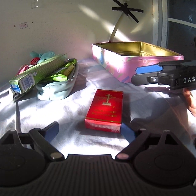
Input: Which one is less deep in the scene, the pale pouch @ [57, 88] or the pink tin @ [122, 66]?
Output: The pale pouch is nearer the lens.
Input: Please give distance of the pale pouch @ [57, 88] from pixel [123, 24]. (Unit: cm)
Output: roughly 51.8 centimeters
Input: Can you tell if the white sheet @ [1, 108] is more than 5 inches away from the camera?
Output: Yes
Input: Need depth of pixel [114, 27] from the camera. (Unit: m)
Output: Around 0.490 meters.
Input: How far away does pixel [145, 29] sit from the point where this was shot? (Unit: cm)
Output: About 57.5 centimeters.
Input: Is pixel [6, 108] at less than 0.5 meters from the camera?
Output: Yes
